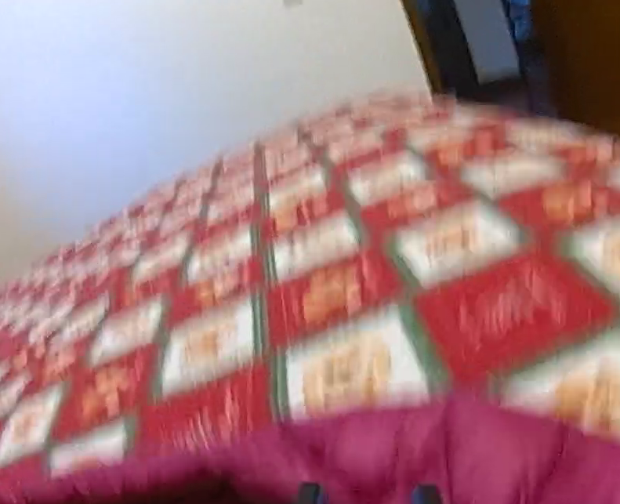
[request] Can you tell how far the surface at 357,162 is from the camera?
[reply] 61.6 centimeters
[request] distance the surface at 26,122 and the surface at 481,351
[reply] 204.3 centimeters
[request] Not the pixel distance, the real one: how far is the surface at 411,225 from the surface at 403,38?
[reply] 184.7 centimeters
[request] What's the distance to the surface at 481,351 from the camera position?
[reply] 23.0 centimeters
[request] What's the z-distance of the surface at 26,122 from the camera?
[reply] 171.2 centimeters
